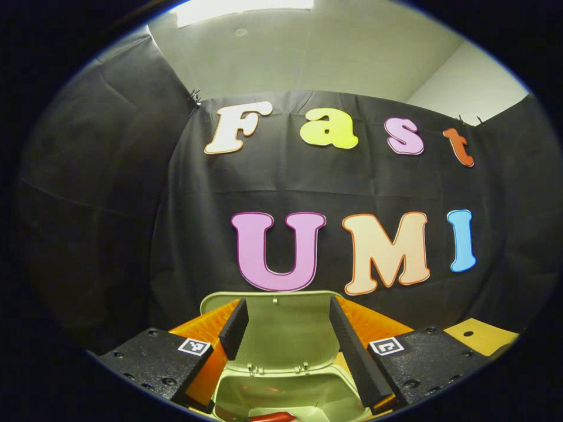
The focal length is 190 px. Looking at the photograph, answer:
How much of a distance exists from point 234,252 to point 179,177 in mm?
418

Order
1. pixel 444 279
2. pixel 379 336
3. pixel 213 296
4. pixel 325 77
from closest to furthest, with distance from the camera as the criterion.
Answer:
pixel 379 336 → pixel 213 296 → pixel 444 279 → pixel 325 77

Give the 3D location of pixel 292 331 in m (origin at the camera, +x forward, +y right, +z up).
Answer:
(0.194, 0.011, -0.175)

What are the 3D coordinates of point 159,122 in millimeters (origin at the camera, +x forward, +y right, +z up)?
(531, -475, 384)

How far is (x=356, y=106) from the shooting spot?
68.0cm

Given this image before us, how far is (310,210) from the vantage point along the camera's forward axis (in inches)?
23.41

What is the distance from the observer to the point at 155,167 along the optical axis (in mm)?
578

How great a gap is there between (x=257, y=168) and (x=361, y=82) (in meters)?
1.860

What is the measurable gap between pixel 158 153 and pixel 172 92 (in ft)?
1.047

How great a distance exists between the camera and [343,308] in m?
0.120

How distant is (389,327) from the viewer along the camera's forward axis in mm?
77

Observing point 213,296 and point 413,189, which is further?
point 413,189

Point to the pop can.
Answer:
(270, 416)

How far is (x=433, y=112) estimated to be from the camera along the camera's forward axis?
2.056 ft

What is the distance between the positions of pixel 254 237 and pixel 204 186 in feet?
0.961

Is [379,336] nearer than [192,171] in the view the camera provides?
Yes

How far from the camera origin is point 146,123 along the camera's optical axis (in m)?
0.459

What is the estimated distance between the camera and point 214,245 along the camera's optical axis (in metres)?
0.624
